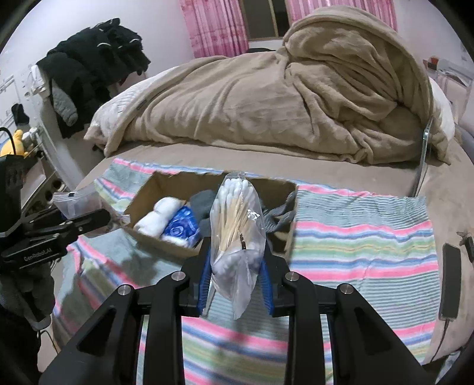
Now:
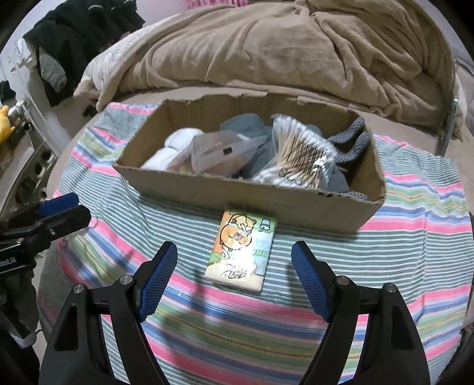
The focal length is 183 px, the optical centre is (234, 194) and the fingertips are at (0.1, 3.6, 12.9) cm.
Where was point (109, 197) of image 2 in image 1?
[114, 242]
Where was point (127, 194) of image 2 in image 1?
[127, 241]
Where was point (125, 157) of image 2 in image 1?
[126, 214]
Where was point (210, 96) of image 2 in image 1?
[184, 172]
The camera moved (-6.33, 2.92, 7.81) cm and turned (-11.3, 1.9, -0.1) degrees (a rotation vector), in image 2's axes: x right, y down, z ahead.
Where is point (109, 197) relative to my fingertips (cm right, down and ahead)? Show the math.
Match in image 1: (114, 242)
Lens distortion: too large to triangulate
Depth ≈ 20.9 cm
Right of the camera ≈ -17.1 cm
Down from the camera ≈ 0.5 cm
From the fingertips = (right, down, depth) − fingertips = (-17.1, 0.5, 20.9) − (0.1, 3.6, 12.9) = (-17.2, -3.1, 8.0) cm
Between the fingers? no
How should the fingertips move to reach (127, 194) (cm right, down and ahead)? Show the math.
Match in image 1: (127, 241)
Lens distortion: too large to triangulate
Depth ≈ 20.9 cm
Right of the camera ≈ -14.0 cm
Down from the camera ≈ 0.0 cm
From the fingertips = (right, down, depth) − fingertips = (-14.0, 0.0, 20.9) − (0.1, 3.6, 12.9) = (-14.1, -3.6, 8.0) cm
Between the fingers? no
